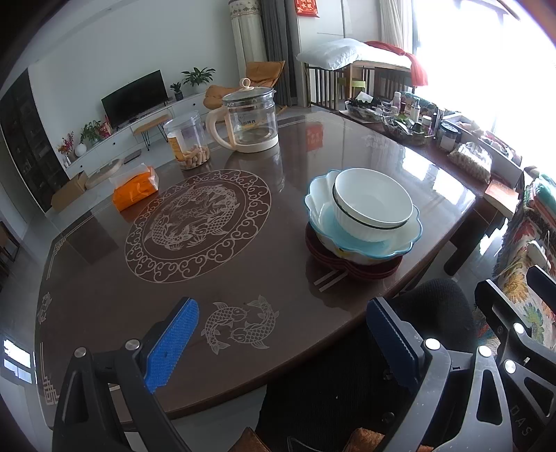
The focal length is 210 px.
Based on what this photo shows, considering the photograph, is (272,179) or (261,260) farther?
(272,179)

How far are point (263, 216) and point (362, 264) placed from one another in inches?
8.74

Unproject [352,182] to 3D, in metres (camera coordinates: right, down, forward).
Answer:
(0.101, -0.082, 0.288)

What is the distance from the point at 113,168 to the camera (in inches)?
73.49

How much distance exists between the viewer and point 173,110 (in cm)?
210.8

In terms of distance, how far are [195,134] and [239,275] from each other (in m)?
0.44

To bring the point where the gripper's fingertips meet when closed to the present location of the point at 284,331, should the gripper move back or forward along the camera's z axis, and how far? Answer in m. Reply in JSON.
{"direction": "forward", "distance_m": 0.142}

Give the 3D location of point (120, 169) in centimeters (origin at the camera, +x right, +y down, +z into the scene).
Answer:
(-193.3, -84.2, 193.0)

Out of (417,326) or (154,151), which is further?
(154,151)

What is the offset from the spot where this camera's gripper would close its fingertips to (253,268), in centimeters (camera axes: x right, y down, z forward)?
(-4.5, 1.2, 21.1)

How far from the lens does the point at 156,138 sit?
2188mm

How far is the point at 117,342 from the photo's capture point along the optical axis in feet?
0.85

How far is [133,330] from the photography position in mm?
277

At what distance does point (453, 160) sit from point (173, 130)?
99.9 cm

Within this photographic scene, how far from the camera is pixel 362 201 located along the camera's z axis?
11.23 inches

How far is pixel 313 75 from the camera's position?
1.95 metres

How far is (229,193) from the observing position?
0.48 metres

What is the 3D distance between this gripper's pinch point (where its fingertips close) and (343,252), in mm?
151

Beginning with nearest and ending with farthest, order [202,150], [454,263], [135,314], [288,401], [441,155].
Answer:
[288,401] < [135,314] < [202,150] < [441,155] < [454,263]

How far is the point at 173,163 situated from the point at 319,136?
493 millimetres

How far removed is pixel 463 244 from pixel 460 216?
467mm

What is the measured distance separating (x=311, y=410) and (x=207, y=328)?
0.19 metres

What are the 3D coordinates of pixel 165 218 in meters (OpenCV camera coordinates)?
(-0.270, -0.048, 0.447)

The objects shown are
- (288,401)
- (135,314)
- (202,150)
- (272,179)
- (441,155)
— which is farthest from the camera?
(441,155)

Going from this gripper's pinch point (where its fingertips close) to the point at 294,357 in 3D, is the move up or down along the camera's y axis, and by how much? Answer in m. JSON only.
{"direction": "down", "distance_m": 0.118}

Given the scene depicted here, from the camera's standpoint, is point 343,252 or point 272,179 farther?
point 272,179

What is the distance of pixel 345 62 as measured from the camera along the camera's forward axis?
1.32 metres
